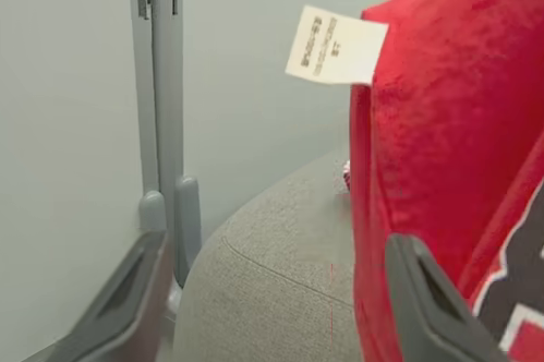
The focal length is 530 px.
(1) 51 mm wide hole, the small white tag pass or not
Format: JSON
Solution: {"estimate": true}
